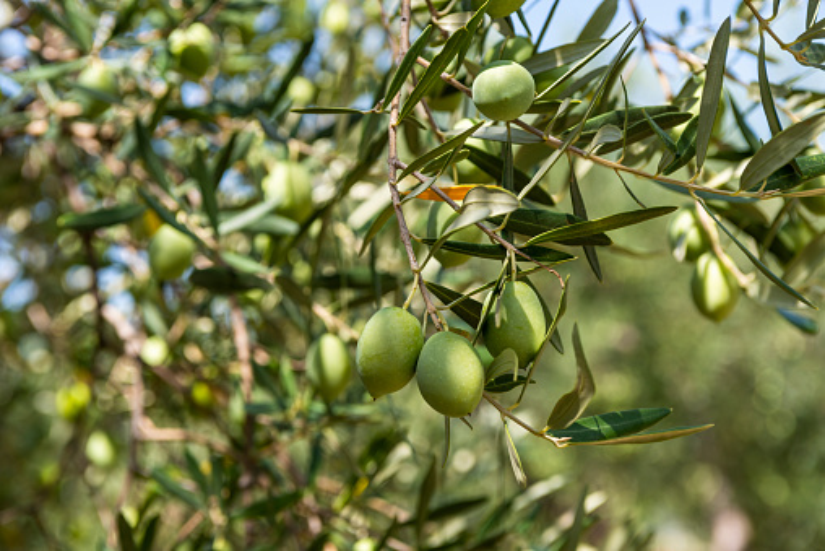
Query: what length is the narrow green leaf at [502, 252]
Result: Estimated 4.4 centimetres.
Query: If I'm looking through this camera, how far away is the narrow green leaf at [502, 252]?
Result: Estimated at 30.8 centimetres.
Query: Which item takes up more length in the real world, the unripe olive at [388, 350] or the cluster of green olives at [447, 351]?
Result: The bigger one is the cluster of green olives.
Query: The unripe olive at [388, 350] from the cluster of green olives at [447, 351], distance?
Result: I'd say 1.8 centimetres.
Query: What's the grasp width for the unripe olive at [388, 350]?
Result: It measures about 1.7 centimetres.
